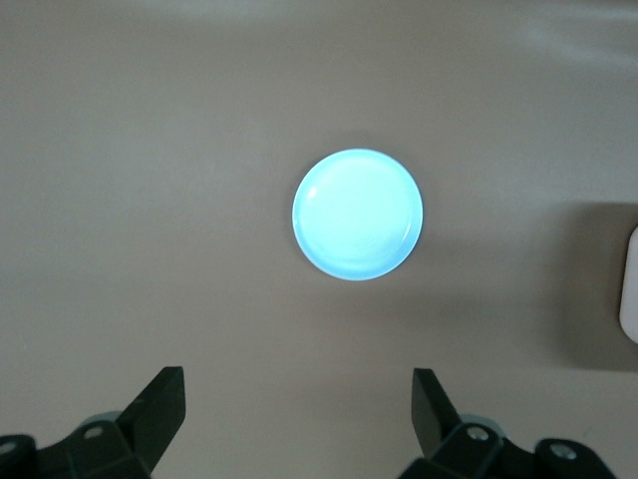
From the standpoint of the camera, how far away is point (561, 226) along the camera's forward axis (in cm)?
57.2

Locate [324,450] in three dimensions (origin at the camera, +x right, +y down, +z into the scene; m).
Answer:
(0.004, 0.325, 0.605)

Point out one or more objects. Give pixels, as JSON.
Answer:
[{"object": "white box", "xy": [630, 284]}]

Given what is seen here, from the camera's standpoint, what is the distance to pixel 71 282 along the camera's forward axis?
57.8cm

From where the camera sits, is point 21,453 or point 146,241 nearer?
point 21,453

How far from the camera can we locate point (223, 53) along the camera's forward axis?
54.7 cm

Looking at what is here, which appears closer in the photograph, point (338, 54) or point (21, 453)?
point (21, 453)

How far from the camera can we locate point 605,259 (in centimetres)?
57.7

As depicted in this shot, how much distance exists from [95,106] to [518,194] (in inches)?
24.84

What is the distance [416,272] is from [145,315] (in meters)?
0.41

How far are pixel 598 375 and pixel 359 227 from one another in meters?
0.44

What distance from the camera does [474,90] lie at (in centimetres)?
55.3

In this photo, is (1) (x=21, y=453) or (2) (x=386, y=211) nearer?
(1) (x=21, y=453)

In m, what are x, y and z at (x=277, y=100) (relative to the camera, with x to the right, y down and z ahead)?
(-0.064, -0.206, 0.553)

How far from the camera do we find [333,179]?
55.7 cm

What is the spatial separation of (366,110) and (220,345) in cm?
41.2

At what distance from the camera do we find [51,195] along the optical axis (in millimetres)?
565

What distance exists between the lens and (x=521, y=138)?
1.835ft
